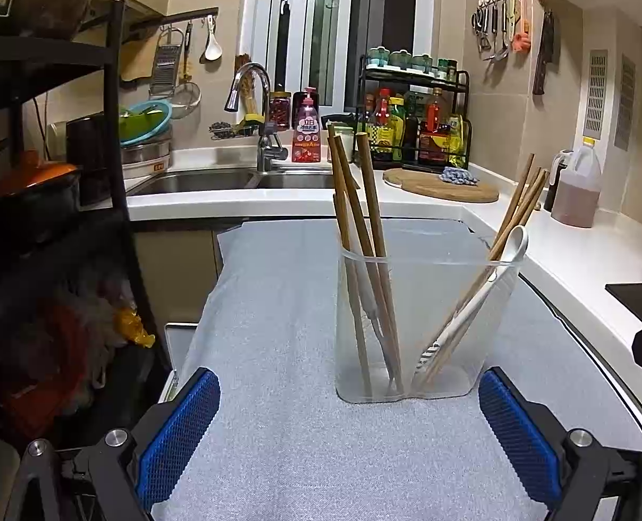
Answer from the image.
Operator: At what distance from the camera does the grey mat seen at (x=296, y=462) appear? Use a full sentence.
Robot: The grey mat seen at (x=296, y=462) lies at roughly 0.226 m from the camera.
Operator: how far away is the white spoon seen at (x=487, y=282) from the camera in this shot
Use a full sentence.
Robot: Seen from the camera, the white spoon seen at (x=487, y=282) lies at a depth of 0.231 m.
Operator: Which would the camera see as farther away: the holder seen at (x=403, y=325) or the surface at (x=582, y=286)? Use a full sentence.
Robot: Seen from the camera, of the holder seen at (x=403, y=325) and the surface at (x=582, y=286) the further one is the surface at (x=582, y=286).
